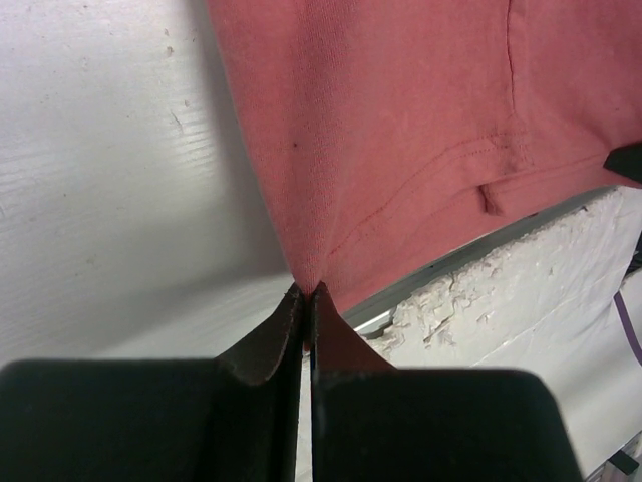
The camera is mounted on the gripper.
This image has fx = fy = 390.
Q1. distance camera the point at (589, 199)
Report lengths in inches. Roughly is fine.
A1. 11 in

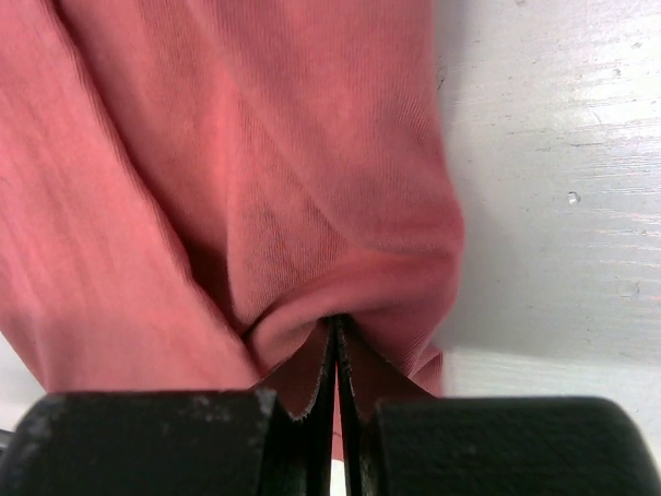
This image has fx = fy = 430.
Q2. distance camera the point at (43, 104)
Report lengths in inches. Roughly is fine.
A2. 5 in

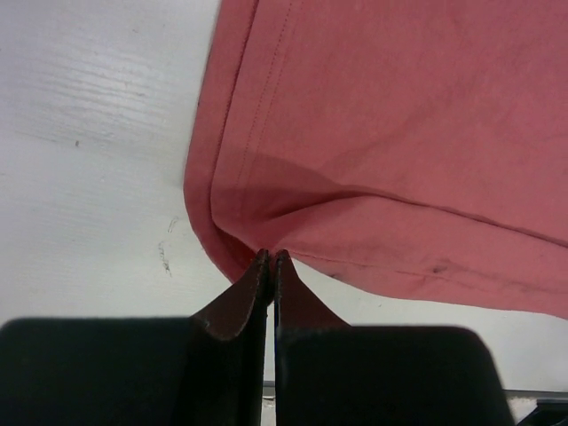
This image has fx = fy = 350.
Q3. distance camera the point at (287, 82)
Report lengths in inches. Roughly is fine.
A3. 7 in

